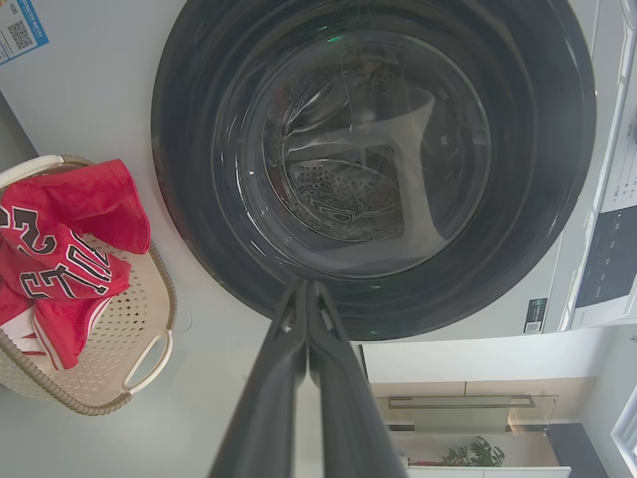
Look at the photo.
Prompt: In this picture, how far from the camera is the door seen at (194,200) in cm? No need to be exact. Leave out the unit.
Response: 36

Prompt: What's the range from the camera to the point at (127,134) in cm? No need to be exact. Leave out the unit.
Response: 32

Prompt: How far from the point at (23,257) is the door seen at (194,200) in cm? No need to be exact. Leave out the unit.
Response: 17

